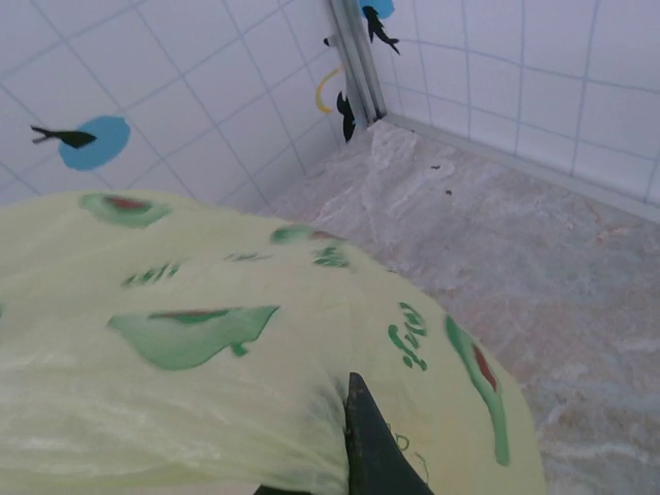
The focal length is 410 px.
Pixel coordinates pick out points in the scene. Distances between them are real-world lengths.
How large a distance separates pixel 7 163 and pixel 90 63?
140 millimetres

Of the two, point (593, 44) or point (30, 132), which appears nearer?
point (593, 44)

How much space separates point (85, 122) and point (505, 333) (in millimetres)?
504

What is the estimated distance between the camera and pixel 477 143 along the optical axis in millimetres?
548

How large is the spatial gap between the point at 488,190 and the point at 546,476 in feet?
1.003

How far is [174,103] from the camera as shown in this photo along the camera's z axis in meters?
0.509

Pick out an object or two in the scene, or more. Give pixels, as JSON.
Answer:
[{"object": "pale yellow-green plastic bag", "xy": [206, 392]}]

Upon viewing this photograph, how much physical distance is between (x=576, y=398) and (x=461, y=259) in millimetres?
168

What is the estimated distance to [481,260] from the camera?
42.5cm

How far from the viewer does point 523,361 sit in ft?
1.141

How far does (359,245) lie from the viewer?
1.620 feet

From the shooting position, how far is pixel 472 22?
0.443 meters

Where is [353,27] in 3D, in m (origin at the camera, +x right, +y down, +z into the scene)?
(0.028, -0.320, 0.582)

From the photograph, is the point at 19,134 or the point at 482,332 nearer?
the point at 482,332

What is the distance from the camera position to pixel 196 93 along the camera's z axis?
1.701ft

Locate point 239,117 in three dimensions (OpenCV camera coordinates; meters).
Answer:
(-0.133, -0.185, 0.569)

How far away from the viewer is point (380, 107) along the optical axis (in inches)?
26.71

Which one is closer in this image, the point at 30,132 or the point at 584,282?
the point at 584,282
